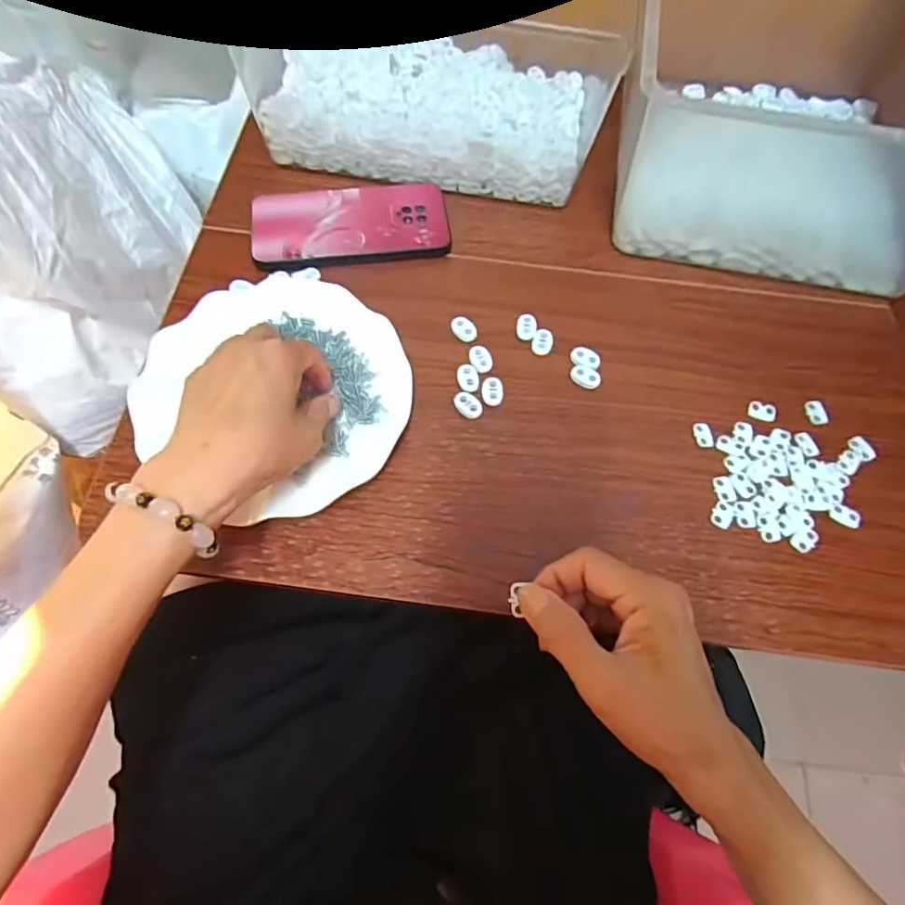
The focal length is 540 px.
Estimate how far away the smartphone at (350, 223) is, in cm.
46.3
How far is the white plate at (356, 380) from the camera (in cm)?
38.8
